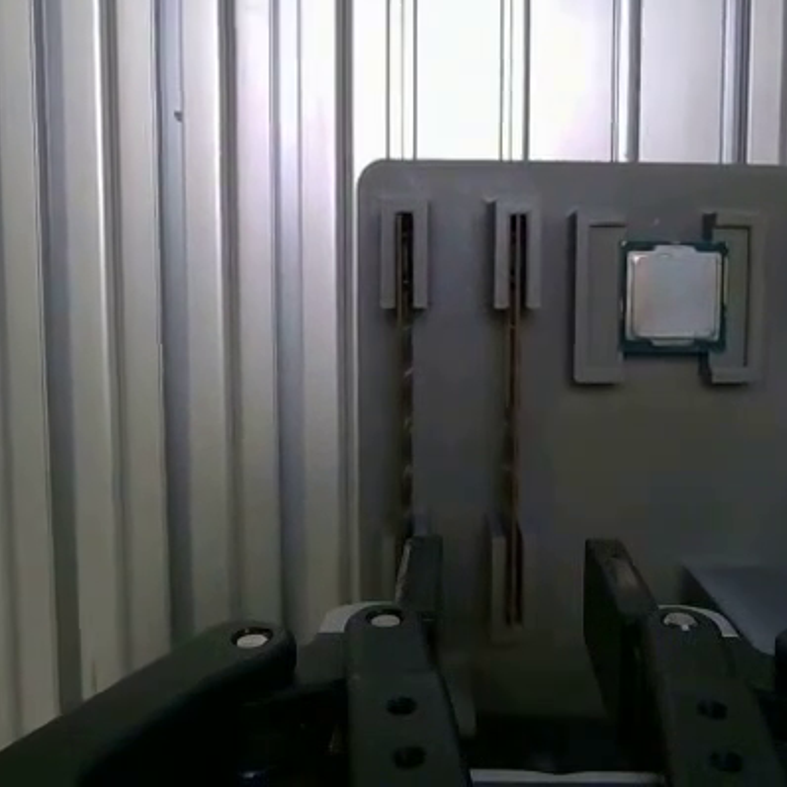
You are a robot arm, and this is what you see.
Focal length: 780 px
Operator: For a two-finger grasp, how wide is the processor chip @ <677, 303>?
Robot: Approx. 3.4cm
